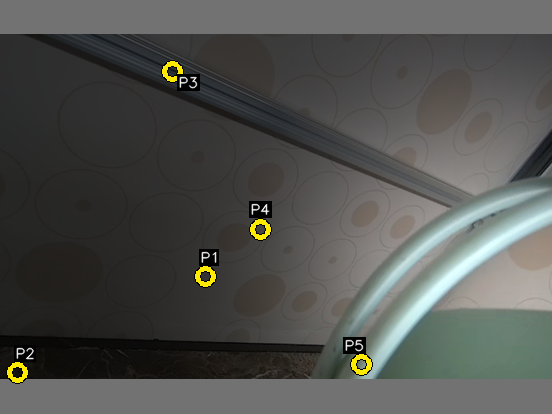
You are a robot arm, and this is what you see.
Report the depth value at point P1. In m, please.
0.676
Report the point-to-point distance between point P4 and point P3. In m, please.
0.287
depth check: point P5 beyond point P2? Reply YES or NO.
NO.
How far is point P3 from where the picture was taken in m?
0.446
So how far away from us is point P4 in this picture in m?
0.659
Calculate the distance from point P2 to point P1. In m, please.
0.277
